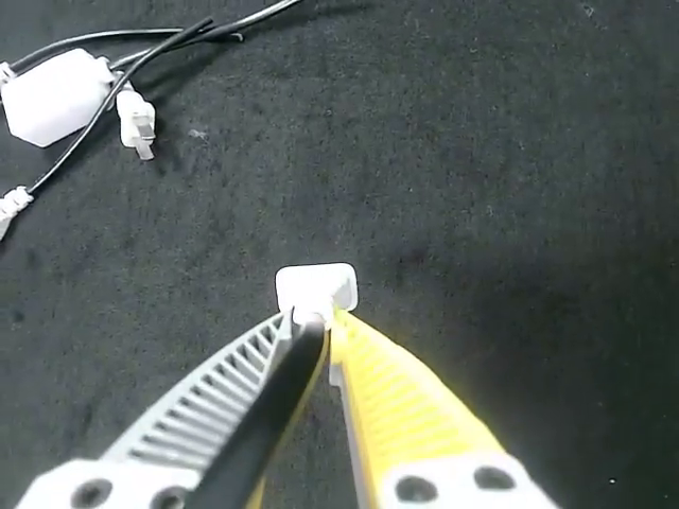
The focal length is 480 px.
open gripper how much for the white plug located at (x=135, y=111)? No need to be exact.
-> 17 millimetres
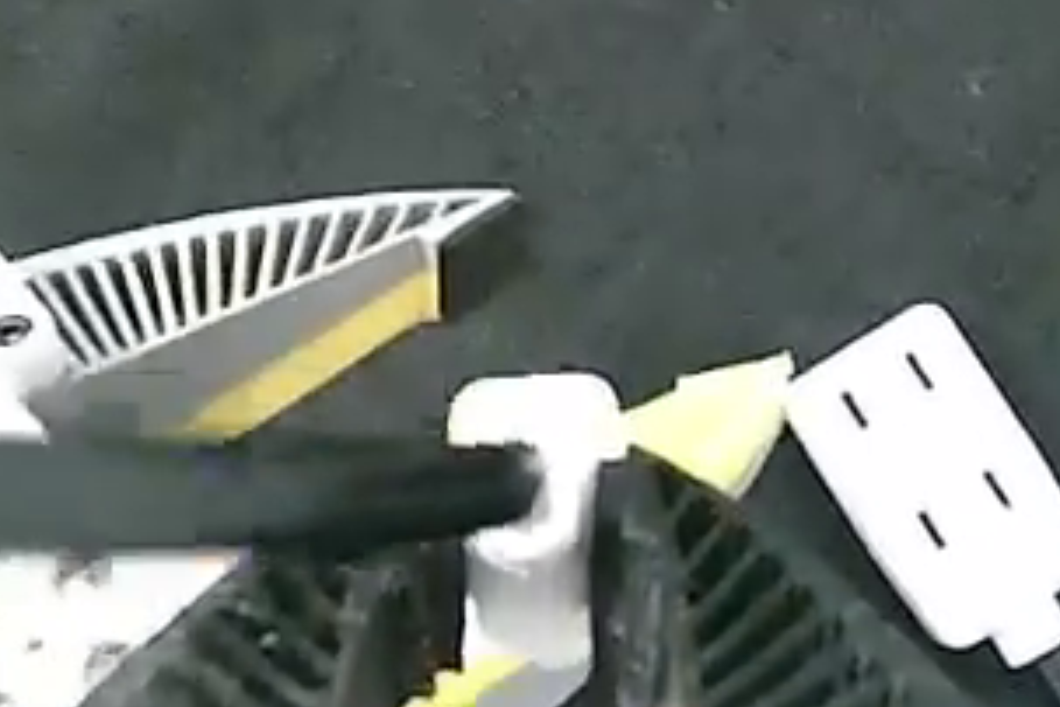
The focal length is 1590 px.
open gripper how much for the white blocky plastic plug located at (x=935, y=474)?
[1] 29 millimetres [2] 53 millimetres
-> [1]
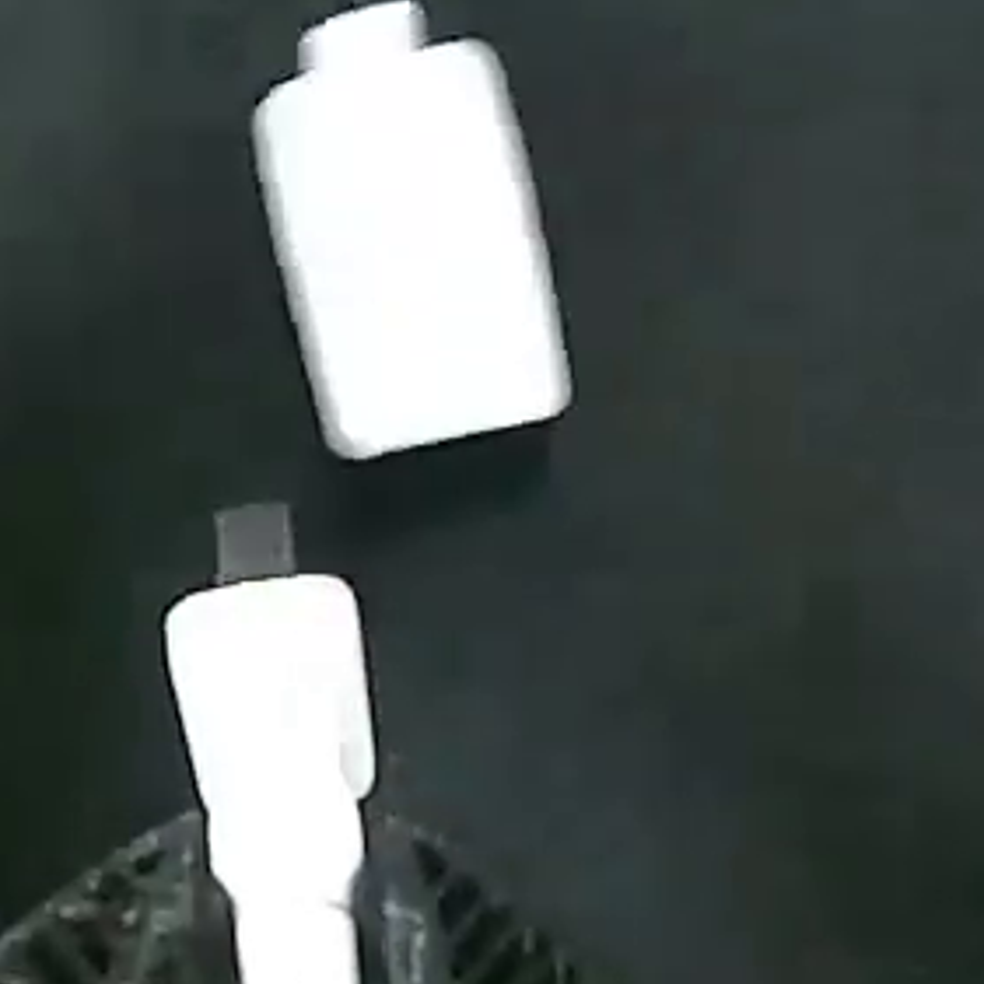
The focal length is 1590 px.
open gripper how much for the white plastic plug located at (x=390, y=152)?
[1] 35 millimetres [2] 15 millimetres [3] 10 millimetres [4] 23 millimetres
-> [1]
